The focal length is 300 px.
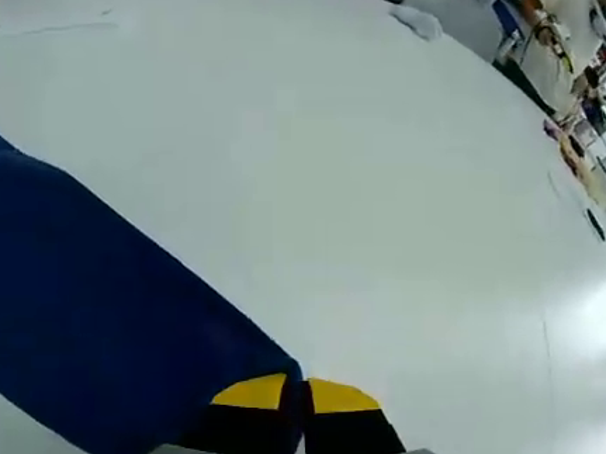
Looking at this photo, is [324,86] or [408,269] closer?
[408,269]

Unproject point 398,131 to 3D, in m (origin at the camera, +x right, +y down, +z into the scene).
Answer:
(0.085, -0.086, 0.245)

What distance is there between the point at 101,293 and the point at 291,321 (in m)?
0.086

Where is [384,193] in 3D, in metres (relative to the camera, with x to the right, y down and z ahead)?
(0.055, -0.023, 0.196)

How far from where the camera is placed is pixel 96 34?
0.191 meters

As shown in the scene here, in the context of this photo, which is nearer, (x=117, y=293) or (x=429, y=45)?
(x=117, y=293)

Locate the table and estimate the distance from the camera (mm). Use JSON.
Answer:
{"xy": [356, 142], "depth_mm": 213}

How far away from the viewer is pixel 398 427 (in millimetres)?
119

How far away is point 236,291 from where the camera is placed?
0.129 m

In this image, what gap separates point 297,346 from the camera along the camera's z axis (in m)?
0.126

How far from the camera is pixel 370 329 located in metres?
0.142

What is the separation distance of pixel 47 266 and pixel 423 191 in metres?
0.242

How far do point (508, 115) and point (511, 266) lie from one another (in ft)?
1.457

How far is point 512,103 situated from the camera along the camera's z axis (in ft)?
1.915

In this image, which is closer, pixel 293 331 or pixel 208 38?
pixel 293 331

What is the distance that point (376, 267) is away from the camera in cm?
16.2

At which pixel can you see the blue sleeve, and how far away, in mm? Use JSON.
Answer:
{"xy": [62, 300], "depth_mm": 92}

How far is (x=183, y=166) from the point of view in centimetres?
15.1

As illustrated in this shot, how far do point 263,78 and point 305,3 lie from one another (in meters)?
0.284
